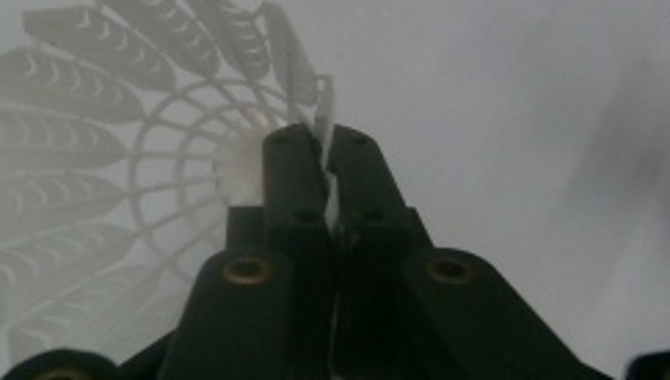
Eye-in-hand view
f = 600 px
Query: Say the depth of pixel (519, 194).
Result: It's 32.3 cm away.
Query: Which has the larger depth value, pixel (423, 191) or pixel (401, 273)?
Result: Pixel (423, 191) is deeper.
Query: What's the extra depth of pixel (519, 183) beyond pixel (340, 213)?
Result: My estimate is 23.6 cm.
Query: Kindly provide the distance between pixel (423, 191) and pixel (594, 196).
Result: 11.4 cm or so.
Query: Estimate the camera's range to pixel (307, 279).
Result: Somewhere near 8.3 cm.
Query: How much distance separates the camera from pixel (594, 196)?
Result: Around 34.9 cm.
